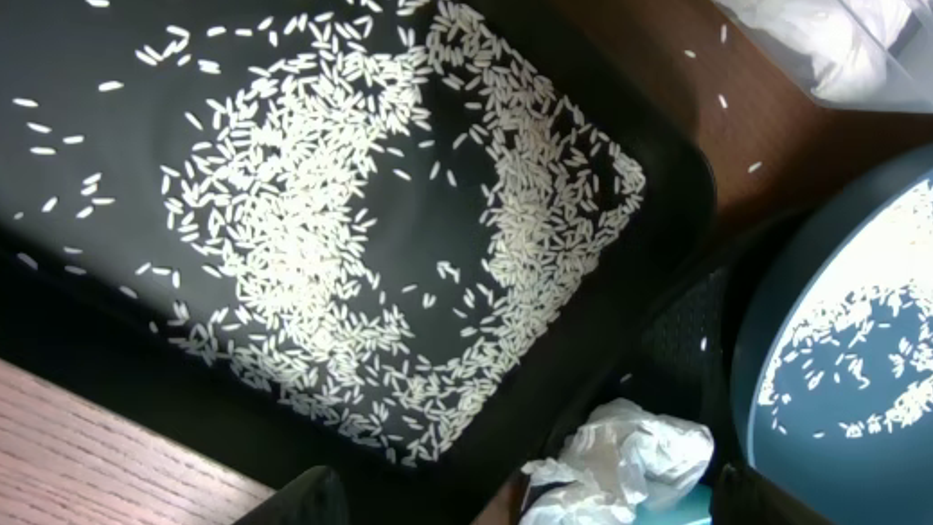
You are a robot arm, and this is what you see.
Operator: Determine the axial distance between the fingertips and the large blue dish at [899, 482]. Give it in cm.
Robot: The along-axis distance from the fingertips to the large blue dish at [899, 482] works out to 15.7 cm.
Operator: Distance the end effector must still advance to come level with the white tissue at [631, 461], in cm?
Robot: Along the gripper's pointing direction, the white tissue at [631, 461] lies ahead of the fingertips by 11.5 cm.
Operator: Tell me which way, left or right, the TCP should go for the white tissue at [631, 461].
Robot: Relative to my fingers, the white tissue at [631, 461] is on my right.
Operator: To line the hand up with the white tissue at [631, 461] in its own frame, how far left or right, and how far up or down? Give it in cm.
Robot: To line the gripper up with the white tissue at [631, 461] in its own frame, it should move 4.2 cm right and 9.7 cm down.
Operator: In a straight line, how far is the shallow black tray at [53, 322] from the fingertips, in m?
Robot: The gap from the gripper tips to the shallow black tray at [53, 322] is around 0.190 m.
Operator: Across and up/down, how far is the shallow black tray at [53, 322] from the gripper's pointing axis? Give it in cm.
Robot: The alignment correction needed for the shallow black tray at [53, 322] in the gripper's own frame is 16.1 cm left and 2.3 cm down.
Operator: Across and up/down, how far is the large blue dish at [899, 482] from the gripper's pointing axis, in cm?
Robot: Aligning the claw with the large blue dish at [899, 482] in the gripper frame takes 19.2 cm right and 15.0 cm down.
